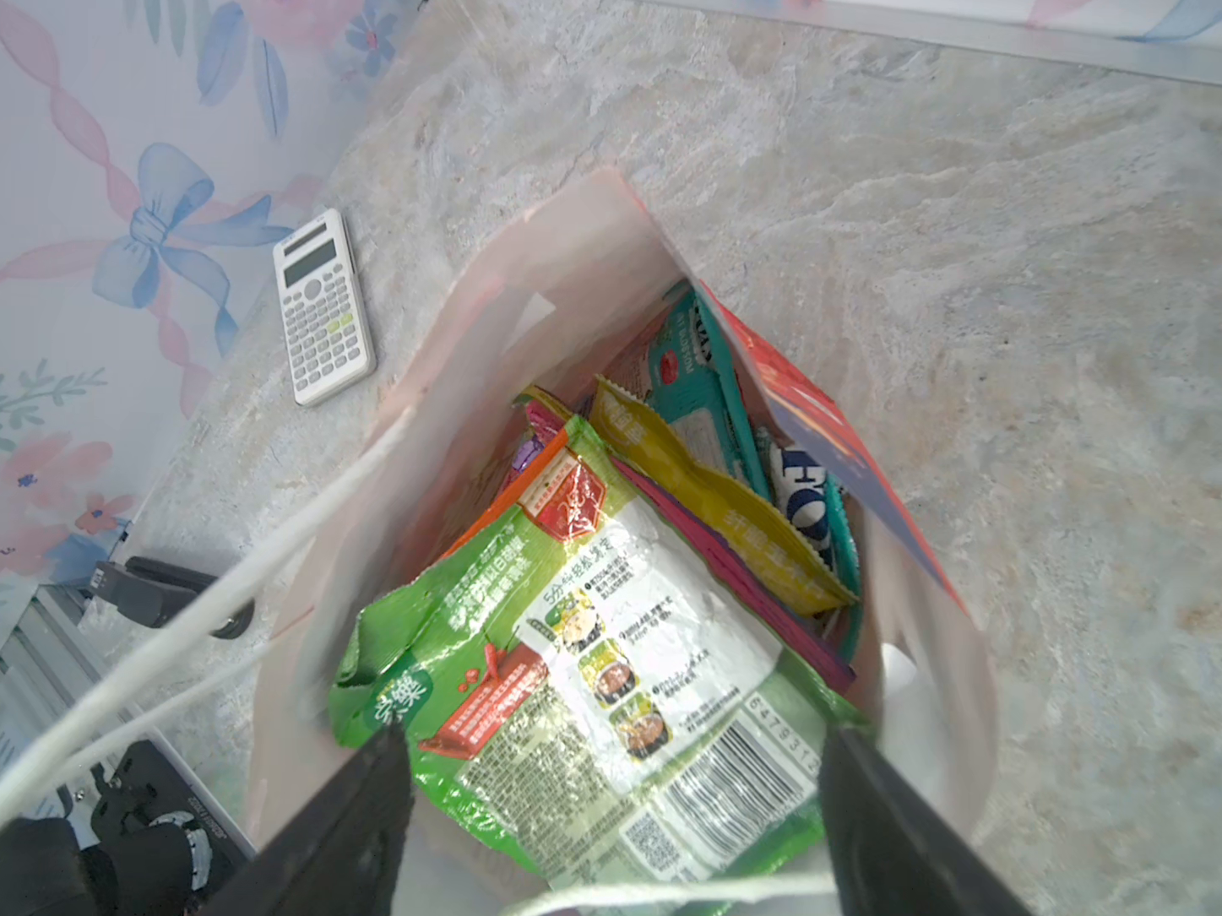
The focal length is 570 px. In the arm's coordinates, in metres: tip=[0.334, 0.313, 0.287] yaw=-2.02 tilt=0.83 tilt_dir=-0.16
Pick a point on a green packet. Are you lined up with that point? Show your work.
Green packet: pixel (594, 657)
Spot straight below the gripper: (692, 704)
Offset right in the image ≈ -0.029 m
Offset up in the image ≈ 0.012 m
Image right, in the arm's axes = (cos(yaw), sin(yaw)) = (cos(-2.02), sin(-2.02)) = (-0.434, -0.901)
Image up, in the arm's axes = (-sin(yaw), cos(yaw)) = (0.901, -0.434)
Move = offset right · image right + offset up · image up = -0.029 · (-0.434, -0.901) + 0.012 · (0.901, -0.434) = (0.023, 0.021) m
Target = tip + move = (0.334, 0.313) + (0.023, 0.021) = (0.357, 0.334) m
Length of the move = √(0.023² + 0.021²) = 0.031 m
Lined up (within 0.02 m)? 0.031 ≥ 0.02, so no
